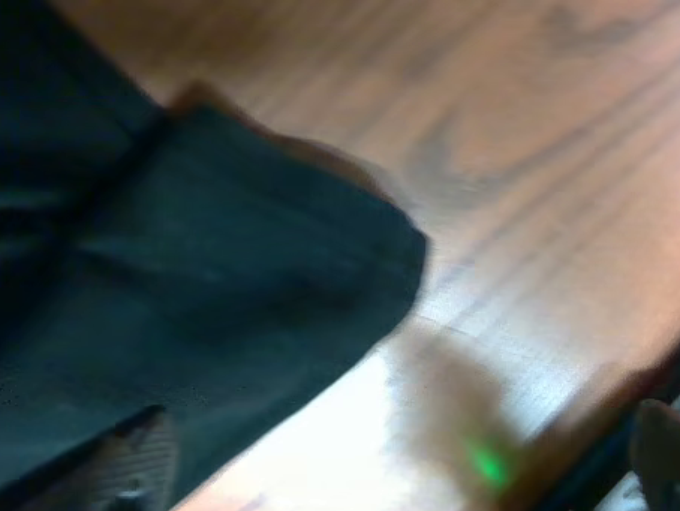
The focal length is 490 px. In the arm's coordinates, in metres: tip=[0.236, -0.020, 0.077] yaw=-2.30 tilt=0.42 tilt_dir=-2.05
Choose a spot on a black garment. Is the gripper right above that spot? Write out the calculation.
Black garment: pixel (165, 270)
Where the gripper would land: (319, 321)
Gap right in the picture ≈ -0.041 m
Gap up in the picture ≈ 0.019 m
Picture right, in the arm's axes = (cos(yaw), sin(yaw)) = (cos(-2.30), sin(-2.30)) = (-0.666, -0.746)
Picture up, in the arm's axes = (-sin(yaw), cos(yaw)) = (0.746, -0.666)
Move = gap right × picture right + gap up × picture up = -0.041 × (-0.666, -0.746) + 0.019 × (0.746, -0.666) = (0.041, 0.018) m
Goal = tip + move = (0.236, -0.020) + (0.041, 0.018) = (0.277, -0.002) m
Distance to move = √(0.041² + 0.018²) = 0.045 m
Lined up (within 0.02 m)? 0.045 ≥ 0.02, so no
